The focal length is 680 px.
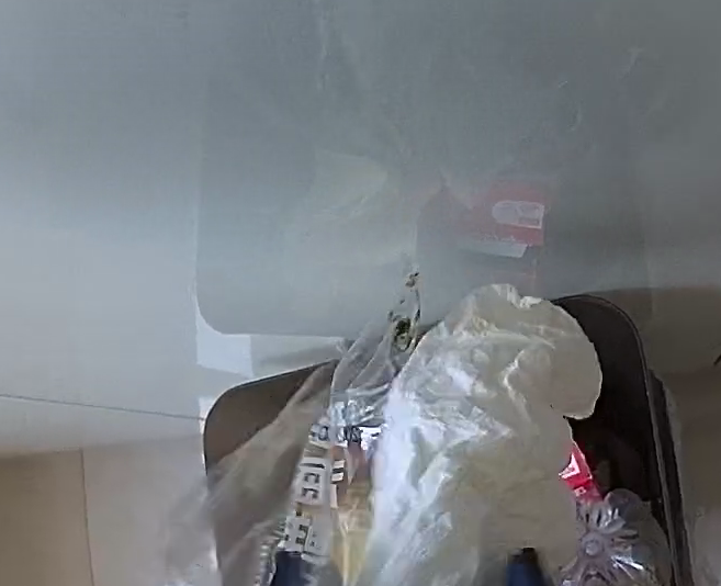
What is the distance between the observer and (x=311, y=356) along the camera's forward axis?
0.305m

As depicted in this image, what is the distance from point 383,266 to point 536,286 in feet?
0.210

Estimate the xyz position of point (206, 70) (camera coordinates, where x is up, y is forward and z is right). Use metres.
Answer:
(0.034, 0.097, -0.023)

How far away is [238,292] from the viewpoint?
21.0cm

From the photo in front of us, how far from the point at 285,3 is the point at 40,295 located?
0.138 metres

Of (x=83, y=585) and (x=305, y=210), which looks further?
(x=83, y=585)

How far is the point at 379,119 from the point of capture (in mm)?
118

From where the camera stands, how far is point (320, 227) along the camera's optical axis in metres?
0.165

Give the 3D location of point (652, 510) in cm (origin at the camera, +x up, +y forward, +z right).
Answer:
(-8.2, 23.5, 11.4)

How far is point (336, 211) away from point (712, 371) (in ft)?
1.636

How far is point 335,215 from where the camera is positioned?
0.158 m

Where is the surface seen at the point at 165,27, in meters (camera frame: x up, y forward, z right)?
(0.037, 0.086, -0.027)

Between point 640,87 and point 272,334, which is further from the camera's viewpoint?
point 272,334

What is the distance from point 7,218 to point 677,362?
43.5 centimetres

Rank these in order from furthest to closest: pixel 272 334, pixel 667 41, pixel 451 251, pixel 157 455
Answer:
pixel 157 455 → pixel 272 334 → pixel 451 251 → pixel 667 41

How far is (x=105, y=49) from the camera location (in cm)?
8.8

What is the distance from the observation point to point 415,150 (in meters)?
0.130

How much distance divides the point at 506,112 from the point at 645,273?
0.429 feet

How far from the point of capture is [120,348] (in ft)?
0.864

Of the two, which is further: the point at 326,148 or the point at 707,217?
the point at 707,217

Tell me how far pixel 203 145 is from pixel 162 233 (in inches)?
1.68

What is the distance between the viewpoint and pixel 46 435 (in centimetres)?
57.5

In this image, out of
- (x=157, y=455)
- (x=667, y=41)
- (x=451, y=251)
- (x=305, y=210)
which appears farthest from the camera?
(x=157, y=455)
